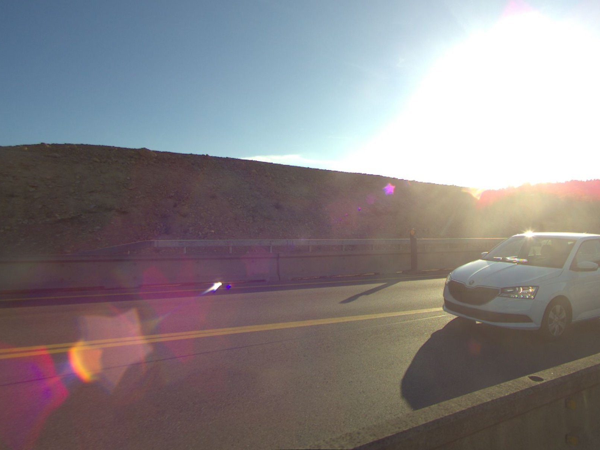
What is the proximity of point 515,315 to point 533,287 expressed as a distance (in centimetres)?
50

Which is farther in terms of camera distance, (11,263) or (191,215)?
(191,215)

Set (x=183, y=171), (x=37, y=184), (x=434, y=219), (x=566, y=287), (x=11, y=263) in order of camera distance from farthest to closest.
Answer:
(x=434, y=219)
(x=183, y=171)
(x=37, y=184)
(x=11, y=263)
(x=566, y=287)

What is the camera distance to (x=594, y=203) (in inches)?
1580

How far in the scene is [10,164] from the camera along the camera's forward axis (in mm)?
14960

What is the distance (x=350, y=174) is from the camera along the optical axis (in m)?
25.2

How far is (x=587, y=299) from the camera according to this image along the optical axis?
5277 mm

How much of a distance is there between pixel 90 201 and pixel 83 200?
10.7 inches

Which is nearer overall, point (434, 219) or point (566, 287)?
point (566, 287)

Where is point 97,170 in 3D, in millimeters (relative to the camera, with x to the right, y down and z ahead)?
(-8604, -2211, 16224)

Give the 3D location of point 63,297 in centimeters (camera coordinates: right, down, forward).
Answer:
(-477, 141, 770)

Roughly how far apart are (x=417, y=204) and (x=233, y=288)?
727 inches

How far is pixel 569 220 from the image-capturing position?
32.3 meters

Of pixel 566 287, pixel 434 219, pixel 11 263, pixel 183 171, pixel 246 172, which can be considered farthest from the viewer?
pixel 434 219

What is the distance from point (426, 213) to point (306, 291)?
56.3 feet

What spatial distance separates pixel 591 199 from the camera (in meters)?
42.8

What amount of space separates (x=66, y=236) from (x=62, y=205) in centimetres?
184

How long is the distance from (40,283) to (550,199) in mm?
42926

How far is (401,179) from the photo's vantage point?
27982 mm

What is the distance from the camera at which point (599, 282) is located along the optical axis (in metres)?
5.38

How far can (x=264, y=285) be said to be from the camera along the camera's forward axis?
371 inches

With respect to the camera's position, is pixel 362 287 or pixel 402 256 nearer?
pixel 362 287

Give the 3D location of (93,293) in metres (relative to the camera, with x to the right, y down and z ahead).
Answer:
(-4.50, 1.45, 8.29)
